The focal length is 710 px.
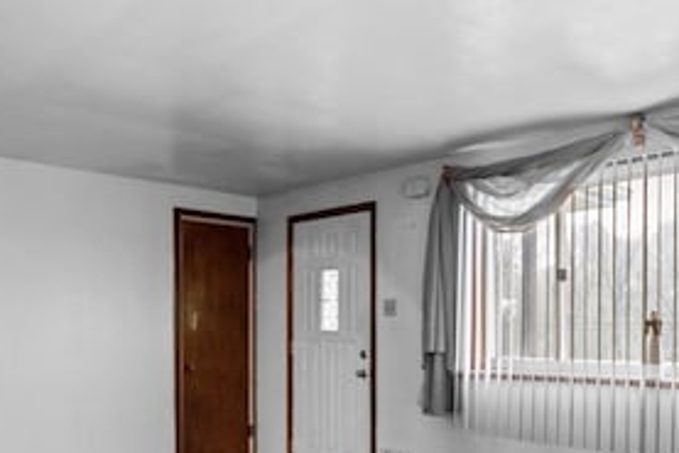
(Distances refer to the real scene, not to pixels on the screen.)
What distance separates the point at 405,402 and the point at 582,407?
4.77ft

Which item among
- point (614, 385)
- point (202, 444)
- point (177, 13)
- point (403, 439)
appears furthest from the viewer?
point (202, 444)

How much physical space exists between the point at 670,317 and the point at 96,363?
13.0 ft

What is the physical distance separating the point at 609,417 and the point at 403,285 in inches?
71.6

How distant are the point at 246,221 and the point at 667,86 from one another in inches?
151

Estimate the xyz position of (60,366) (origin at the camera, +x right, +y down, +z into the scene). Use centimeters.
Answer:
(-195, 101, 513)

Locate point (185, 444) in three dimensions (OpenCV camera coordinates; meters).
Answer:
(-1.22, 1.75, 5.60)

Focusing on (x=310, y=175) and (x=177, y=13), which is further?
(x=310, y=175)

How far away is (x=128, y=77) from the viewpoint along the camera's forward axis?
3.43 m

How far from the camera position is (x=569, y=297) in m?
3.83

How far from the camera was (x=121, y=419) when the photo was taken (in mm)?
5333

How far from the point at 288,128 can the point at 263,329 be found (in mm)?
2433

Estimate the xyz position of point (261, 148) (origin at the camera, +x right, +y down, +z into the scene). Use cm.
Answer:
(-47, -46, 462)

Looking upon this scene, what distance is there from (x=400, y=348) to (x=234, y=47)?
2593mm

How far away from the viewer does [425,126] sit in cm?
406

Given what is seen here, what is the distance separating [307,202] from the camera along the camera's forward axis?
5.82 metres

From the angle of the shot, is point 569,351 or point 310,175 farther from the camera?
point 310,175

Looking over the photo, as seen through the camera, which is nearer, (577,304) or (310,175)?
(577,304)

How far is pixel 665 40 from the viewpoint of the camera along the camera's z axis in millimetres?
2773

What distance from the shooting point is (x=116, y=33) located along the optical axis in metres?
2.96

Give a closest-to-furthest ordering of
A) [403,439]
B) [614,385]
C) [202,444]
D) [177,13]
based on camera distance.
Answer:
[177,13] → [614,385] → [403,439] → [202,444]

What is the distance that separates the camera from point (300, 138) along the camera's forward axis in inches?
172

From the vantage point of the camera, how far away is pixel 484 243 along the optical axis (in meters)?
4.37
